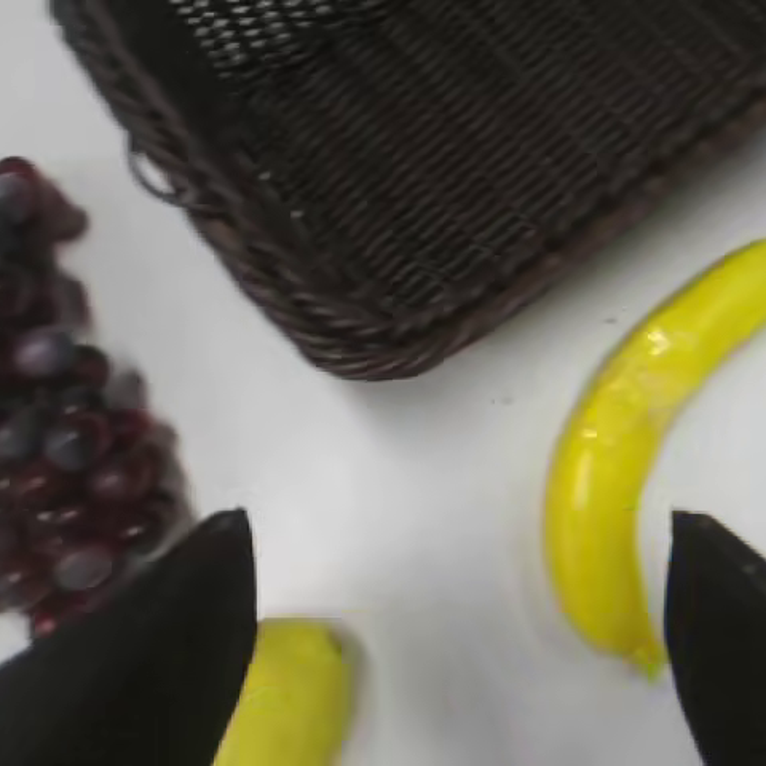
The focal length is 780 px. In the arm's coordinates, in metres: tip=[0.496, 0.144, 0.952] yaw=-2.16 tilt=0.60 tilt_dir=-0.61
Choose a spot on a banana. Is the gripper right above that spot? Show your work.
Banana: at (643, 433)
Going straight down, the gripper lands at: (443, 560)
Gap right in the image ≈ 0.078 m
Gap up in the image ≈ 0.049 m
Image right, in the arm's axes = (cos(yaw), sin(yaw)) = (cos(-2.16), sin(-2.16)) = (-0.556, -0.831)
Image up, in the arm's axes = (-sin(yaw), cos(yaw)) = (0.831, -0.556)
Move = gap right × image right + gap up × image up = 0.078 × (-0.556, -0.831) + 0.049 × (0.831, -0.556) = (-0.003, -0.092) m
Goal = tip + move = (0.496, 0.144) + (-0.003, -0.092) = (0.493, 0.052) m
Length of the move = √((-0.003)² + (-0.092)²) = 0.092 m
Lined up (within 0.02 m)? 0.092 ≥ 0.02, so no
